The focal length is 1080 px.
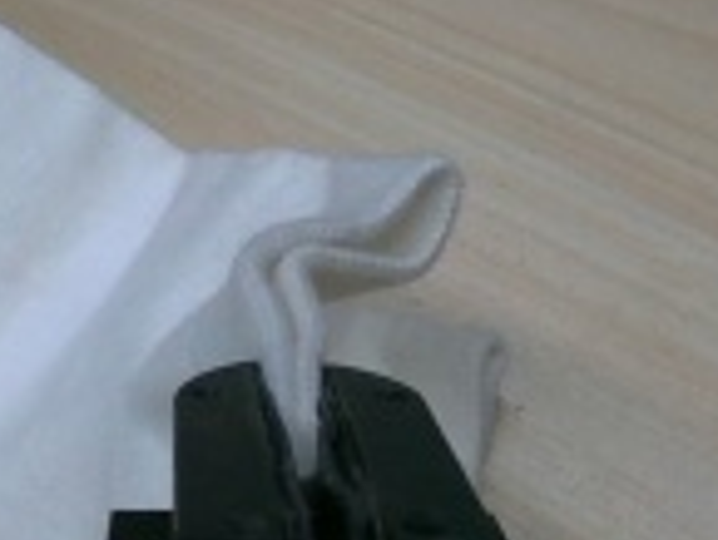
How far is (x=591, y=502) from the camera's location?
17.2 cm

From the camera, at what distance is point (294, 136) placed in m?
0.22

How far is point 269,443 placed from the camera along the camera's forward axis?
9.1 centimetres

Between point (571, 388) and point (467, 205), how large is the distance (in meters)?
0.04

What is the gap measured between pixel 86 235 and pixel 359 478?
100mm

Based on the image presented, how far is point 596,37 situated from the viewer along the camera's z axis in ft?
0.75

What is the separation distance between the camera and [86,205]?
0.569ft

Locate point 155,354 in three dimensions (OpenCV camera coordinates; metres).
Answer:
(-0.029, 0.012, 0.149)

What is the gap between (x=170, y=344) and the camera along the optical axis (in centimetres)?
14.5

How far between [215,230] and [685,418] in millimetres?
81

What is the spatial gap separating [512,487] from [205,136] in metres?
0.10

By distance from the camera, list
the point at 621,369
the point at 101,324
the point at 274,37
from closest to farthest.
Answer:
1. the point at 101,324
2. the point at 621,369
3. the point at 274,37

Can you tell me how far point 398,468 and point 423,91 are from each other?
148mm

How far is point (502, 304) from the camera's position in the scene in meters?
0.19

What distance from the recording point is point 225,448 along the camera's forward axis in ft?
0.29

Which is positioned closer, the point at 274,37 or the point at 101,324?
the point at 101,324

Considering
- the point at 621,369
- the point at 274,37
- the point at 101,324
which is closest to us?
the point at 101,324

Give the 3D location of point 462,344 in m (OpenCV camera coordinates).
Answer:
(0.017, 0.013, 0.184)

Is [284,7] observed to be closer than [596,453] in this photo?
No

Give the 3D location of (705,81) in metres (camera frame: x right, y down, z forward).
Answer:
(0.064, -0.035, 0.220)

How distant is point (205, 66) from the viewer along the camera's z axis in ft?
0.77

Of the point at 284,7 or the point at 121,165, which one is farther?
the point at 284,7
